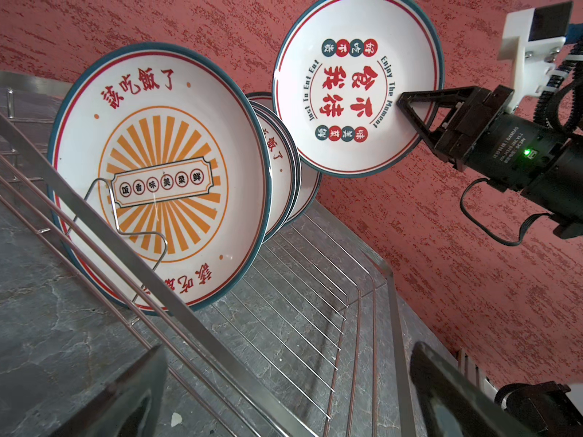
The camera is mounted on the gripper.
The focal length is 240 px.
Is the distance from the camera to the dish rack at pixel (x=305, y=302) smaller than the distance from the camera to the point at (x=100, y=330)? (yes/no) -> no
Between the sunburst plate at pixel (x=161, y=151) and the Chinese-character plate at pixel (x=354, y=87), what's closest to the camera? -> the sunburst plate
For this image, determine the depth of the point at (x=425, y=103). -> about 0.285 metres
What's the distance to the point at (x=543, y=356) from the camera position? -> about 0.558 metres
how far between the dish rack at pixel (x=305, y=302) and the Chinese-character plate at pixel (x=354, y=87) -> about 0.298 metres
